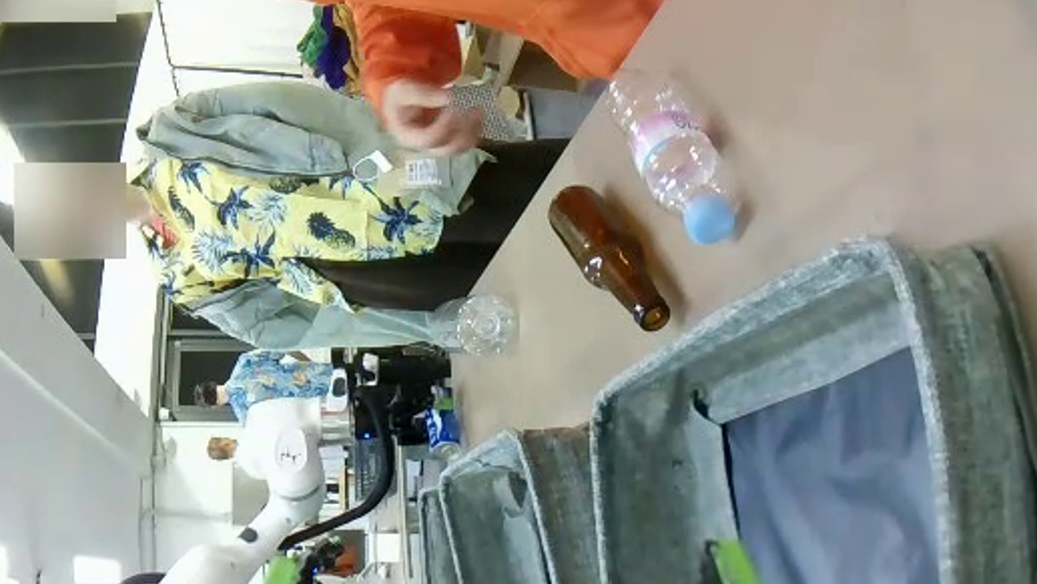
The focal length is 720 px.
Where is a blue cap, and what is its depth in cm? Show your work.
Location: (709, 215)
Edge pixels: (684, 219), (735, 219)
Size in pixels = 735 - 684 = 51 px
Physical size ~ 3.3 cm
Distance from the camera = focal length * physical size / size in pixels = 720 * 3.3 / 51 = 46.6 cm
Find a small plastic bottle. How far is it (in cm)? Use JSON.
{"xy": [674, 155], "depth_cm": 46.0}
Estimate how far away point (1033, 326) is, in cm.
24.0
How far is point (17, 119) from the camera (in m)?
3.738
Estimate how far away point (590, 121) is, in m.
0.689
